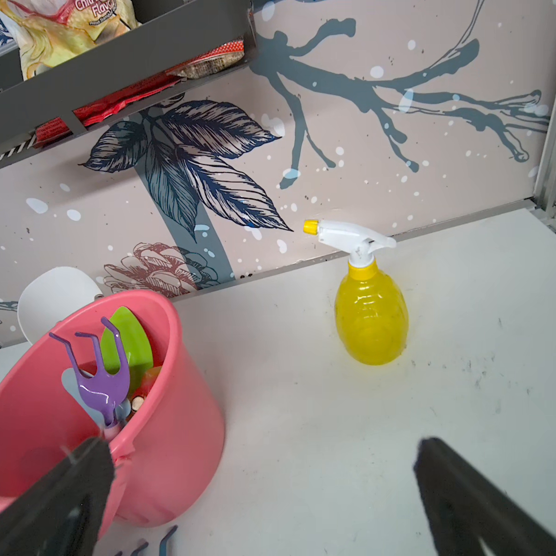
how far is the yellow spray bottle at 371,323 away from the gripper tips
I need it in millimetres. The yellow spray bottle at 371,323 lies roughly 291 mm from the fingertips.
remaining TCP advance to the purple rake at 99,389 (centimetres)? Ignoring sideways offset, the purple rake at 99,389 is ahead of the fingertips along the gripper's axis by 19.7 cm.
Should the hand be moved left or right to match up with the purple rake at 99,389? To bring the tool in line with the purple rake at 99,389, nudge it left.
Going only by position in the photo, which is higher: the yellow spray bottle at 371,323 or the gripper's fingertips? In the photo, the yellow spray bottle at 371,323 appears higher than the gripper's fingertips.
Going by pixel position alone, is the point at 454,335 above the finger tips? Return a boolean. True.
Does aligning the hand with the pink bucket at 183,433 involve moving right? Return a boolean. False
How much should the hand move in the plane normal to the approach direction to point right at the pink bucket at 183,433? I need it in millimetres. The sideways and vertical offset from the gripper's axis to the pink bucket at 183,433 is 81 mm left and 178 mm down.
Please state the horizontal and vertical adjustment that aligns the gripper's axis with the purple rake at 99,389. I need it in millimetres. To line the gripper up with the purple rake at 99,389 in its own frame, it should move 188 mm left and 177 mm down.
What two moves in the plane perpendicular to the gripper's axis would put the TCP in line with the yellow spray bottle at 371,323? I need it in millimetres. The in-plane displacement from the gripper axis to the yellow spray bottle at 371,323 amounts to 121 mm right and 119 mm down.
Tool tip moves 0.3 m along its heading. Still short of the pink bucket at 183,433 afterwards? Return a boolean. False
